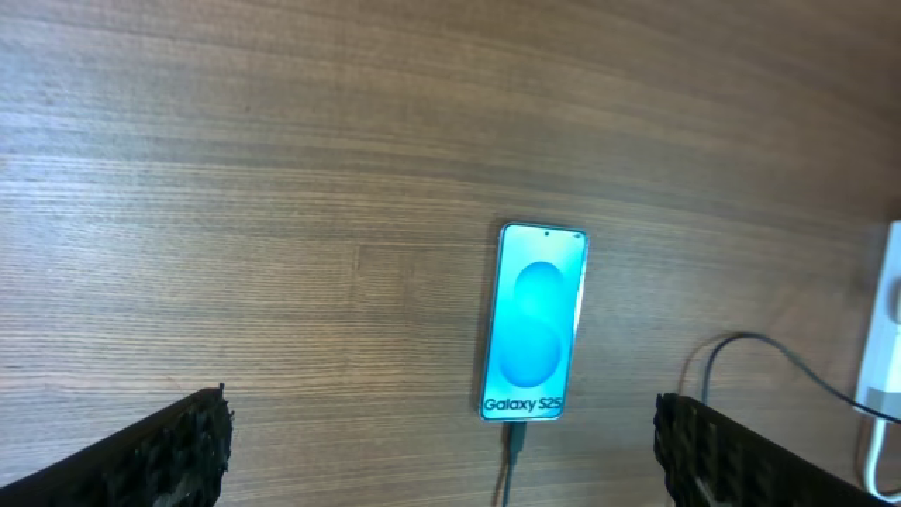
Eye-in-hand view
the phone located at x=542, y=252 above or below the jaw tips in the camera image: above
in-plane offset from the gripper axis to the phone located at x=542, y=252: 6.6 cm right; 7.2 cm down
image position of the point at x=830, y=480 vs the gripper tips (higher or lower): lower
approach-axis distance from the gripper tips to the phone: 22.8 cm
